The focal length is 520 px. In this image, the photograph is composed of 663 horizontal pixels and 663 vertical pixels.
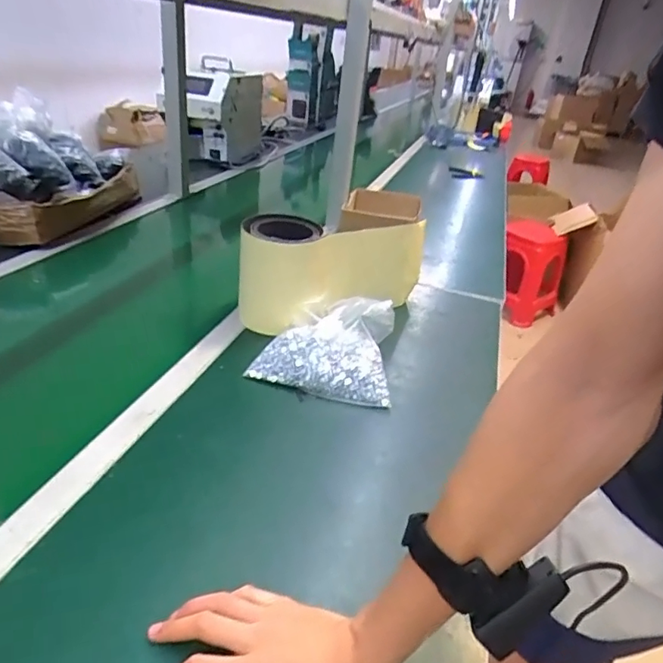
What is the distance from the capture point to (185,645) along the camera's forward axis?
393 millimetres

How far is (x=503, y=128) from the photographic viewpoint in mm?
2598

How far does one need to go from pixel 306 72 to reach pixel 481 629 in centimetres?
260.3

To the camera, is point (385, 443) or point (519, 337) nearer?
point (385, 443)

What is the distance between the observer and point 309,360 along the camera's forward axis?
2.292 ft

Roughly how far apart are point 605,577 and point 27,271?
3.356 ft

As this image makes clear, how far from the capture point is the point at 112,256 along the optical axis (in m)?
1.210

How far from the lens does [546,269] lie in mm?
2441

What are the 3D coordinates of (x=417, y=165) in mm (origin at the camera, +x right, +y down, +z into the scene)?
(374, -723, 2267)

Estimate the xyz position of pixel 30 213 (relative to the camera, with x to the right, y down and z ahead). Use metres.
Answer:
(-0.555, -0.219, 0.962)

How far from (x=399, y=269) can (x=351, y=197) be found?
18.23 inches

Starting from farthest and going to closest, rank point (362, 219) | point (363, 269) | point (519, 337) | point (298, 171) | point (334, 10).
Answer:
point (519, 337) > point (298, 171) > point (362, 219) > point (334, 10) > point (363, 269)

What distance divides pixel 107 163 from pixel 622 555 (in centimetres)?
126.4

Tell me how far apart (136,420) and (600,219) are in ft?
7.578

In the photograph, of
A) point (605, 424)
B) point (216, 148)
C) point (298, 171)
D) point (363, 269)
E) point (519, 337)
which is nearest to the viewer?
point (605, 424)

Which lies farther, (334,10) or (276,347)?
(334,10)

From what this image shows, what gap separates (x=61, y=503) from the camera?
0.507 metres

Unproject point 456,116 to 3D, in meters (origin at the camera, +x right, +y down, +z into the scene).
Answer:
(0.591, -1.016, 2.460)

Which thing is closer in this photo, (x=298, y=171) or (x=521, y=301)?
(x=298, y=171)

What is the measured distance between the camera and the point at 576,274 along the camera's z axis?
2.489 meters

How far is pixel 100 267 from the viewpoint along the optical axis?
118.6 centimetres

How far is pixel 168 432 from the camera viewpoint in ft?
2.012

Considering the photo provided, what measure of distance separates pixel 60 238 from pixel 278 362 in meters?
0.599
